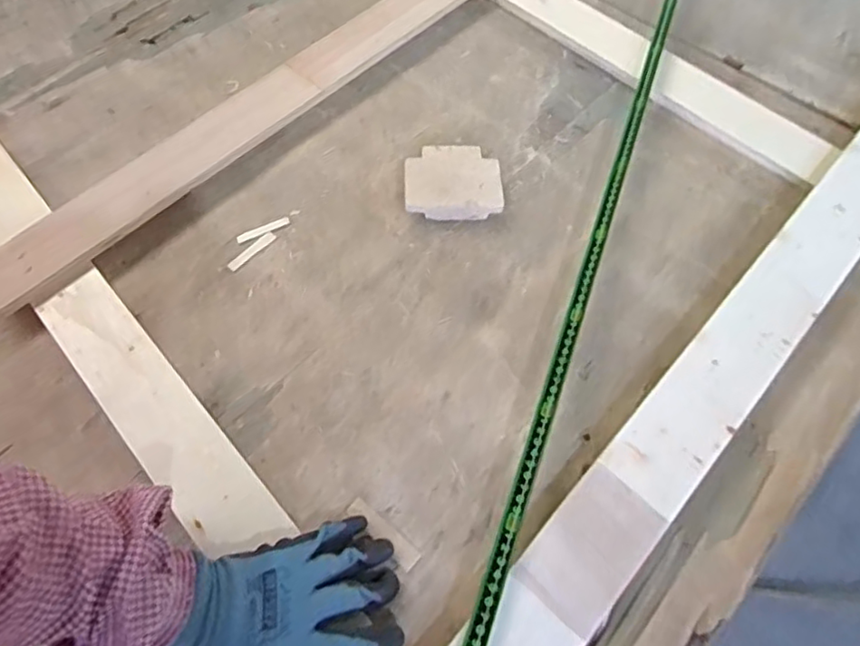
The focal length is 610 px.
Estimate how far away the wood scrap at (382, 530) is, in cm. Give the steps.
Edges: (351, 502), (414, 566)
True size: about 7.6 cm
Apparent size = sqrt((414 - 351)^2 + (566 - 502)^2) = 90 px
Depth = focal length * true size / apparent size = 610 * 7.6 / 90 = 51.5 cm
